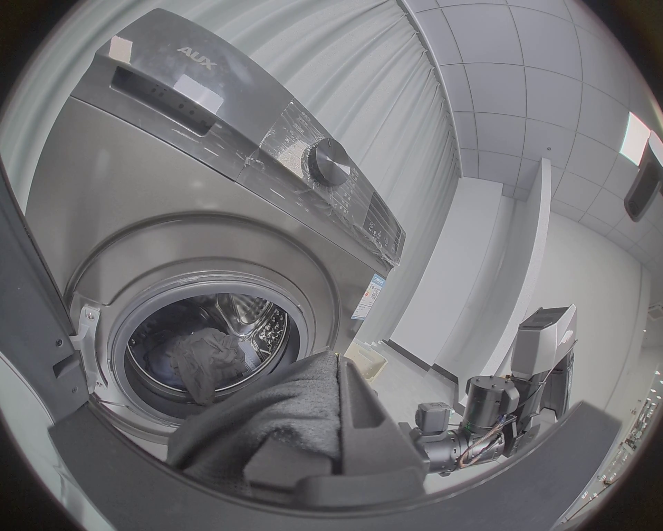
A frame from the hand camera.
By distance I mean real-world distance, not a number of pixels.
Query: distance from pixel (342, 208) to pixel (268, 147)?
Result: 127 millimetres
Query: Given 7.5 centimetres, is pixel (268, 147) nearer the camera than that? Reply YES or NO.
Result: NO
